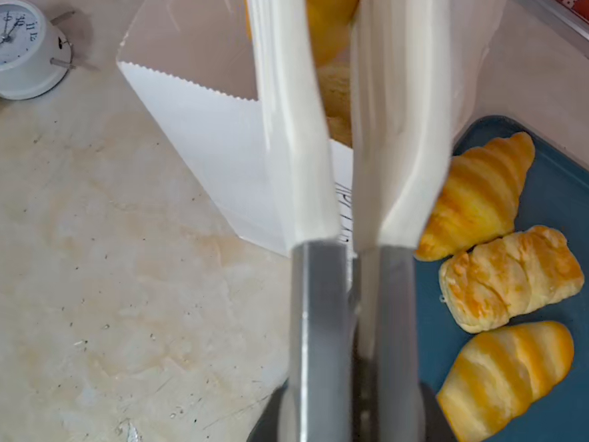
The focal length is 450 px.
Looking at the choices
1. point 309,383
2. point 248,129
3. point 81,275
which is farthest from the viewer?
point 81,275

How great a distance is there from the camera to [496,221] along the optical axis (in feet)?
1.174

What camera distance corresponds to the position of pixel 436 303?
1.279 ft

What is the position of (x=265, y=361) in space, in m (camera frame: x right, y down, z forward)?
(-0.021, 0.108, 0.398)

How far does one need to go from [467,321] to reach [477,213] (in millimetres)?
81

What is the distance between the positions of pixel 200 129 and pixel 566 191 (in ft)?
1.198

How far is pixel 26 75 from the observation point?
447 mm

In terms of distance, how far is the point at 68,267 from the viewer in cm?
43.3

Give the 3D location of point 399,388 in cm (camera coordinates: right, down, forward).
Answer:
(1.7, 2.4, 7.2)

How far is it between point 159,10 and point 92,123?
1.075 feet

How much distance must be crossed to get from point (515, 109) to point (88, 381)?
45.4 centimetres

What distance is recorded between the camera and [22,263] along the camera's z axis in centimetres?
43.8

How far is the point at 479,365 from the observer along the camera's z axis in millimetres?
345

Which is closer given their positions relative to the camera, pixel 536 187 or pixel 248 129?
pixel 248 129

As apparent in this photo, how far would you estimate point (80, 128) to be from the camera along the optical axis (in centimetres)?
46.6

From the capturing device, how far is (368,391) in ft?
0.242

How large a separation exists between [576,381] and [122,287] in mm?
392

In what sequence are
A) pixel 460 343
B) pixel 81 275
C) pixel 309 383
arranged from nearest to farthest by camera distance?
1. pixel 309 383
2. pixel 460 343
3. pixel 81 275

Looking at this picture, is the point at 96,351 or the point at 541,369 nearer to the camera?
the point at 541,369

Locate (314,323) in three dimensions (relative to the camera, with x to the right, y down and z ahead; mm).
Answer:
(3, 14, 70)

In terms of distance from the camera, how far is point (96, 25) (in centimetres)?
49.5

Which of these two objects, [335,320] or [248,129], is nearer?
[335,320]
